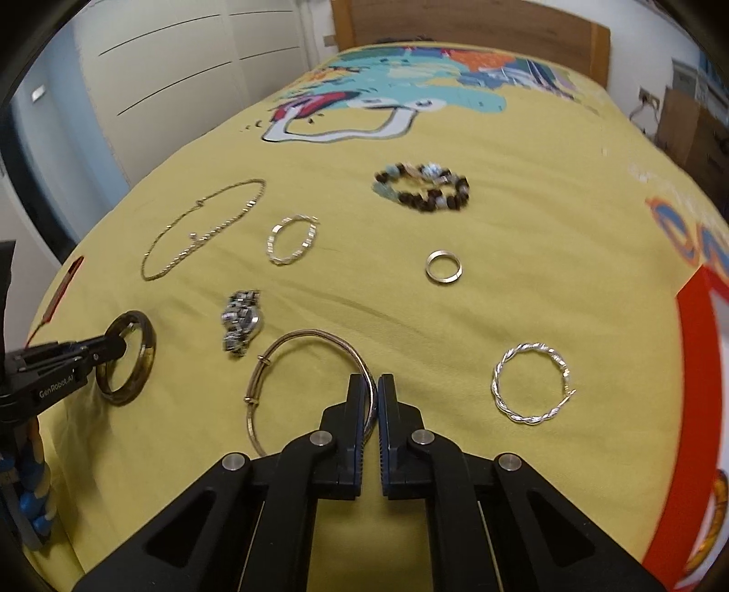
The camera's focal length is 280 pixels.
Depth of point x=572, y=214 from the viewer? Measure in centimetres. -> ~16.3 centimetres
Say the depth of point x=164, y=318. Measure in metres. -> ~0.166 metres
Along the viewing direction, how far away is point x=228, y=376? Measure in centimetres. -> ~13.6 centimetres
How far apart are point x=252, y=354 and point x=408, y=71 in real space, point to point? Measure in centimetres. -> ~94.9 centimetres
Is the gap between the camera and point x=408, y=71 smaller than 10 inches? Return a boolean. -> false
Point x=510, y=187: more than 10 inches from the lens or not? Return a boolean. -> false
